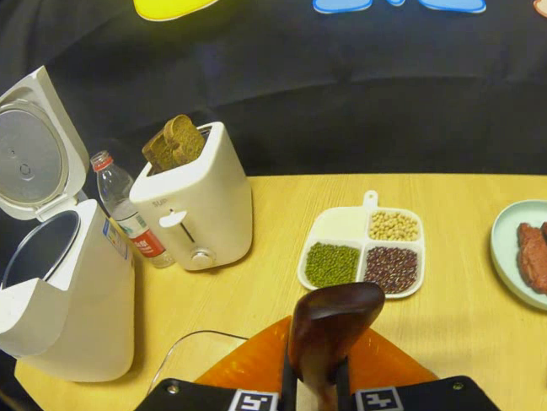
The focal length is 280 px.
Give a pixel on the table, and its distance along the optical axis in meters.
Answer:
(471, 335), 0.198 meters

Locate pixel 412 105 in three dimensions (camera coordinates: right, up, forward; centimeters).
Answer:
(25.5, 21.5, 42.9)

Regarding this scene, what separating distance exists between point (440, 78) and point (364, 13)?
19.5 centimetres

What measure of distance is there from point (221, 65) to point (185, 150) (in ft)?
0.838

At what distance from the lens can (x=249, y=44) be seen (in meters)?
0.418

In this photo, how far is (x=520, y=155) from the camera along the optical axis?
1.305 feet

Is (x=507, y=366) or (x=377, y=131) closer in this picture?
(x=507, y=366)

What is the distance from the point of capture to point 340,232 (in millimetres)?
369

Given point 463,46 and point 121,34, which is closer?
point 463,46

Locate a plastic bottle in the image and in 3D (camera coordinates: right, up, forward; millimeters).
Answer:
(124, 208), at (-208, -5, 335)

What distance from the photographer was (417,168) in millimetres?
519

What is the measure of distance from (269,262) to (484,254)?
29.9 cm

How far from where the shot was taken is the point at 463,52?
319 mm

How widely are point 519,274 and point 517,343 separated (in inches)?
4.02

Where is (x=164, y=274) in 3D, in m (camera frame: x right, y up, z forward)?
(-0.182, -0.127, 0.409)

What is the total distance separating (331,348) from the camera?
78 mm

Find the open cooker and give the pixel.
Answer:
[61,300]

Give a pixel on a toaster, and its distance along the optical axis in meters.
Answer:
[197, 208], 0.314 meters

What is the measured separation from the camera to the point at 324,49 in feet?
1.319

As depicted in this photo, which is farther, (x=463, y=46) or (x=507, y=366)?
(x=463, y=46)

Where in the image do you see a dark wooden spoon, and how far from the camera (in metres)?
[334,322], 0.072 metres

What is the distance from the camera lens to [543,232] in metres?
0.231
